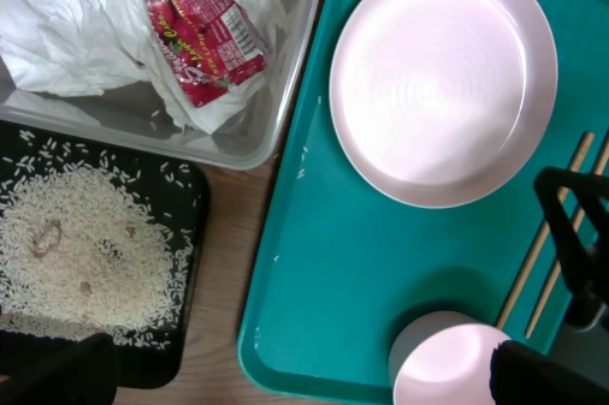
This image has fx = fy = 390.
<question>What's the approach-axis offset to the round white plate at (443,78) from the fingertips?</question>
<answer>Roughly 10.5 in.</answer>
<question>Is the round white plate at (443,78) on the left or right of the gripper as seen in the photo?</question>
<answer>Should be right.</answer>
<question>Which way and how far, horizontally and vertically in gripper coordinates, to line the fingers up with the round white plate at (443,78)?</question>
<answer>Shift 4.4 in to the right and 1.4 in up.</answer>
